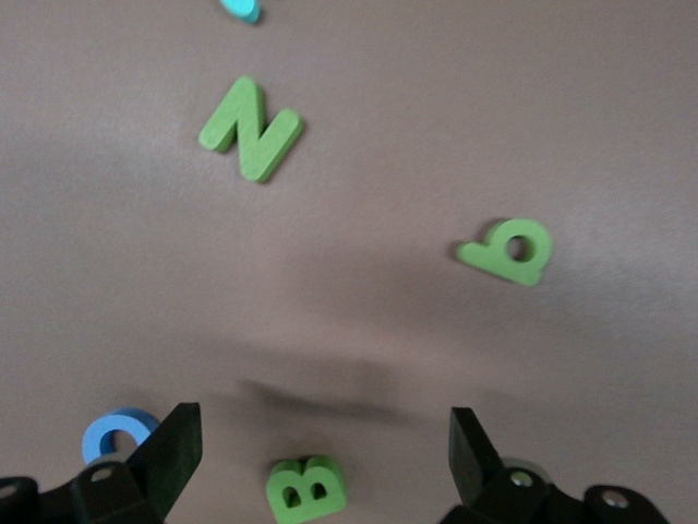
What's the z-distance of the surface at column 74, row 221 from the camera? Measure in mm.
Close to 174 mm.
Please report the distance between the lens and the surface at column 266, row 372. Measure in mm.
I'd estimate 179 mm.
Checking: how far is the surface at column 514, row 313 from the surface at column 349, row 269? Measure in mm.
Around 70 mm.
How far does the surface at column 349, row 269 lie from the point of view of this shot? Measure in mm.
174 mm from the camera.
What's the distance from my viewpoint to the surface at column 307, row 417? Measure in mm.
181 mm or so.
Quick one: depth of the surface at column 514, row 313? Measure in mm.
The depth is 174 mm.
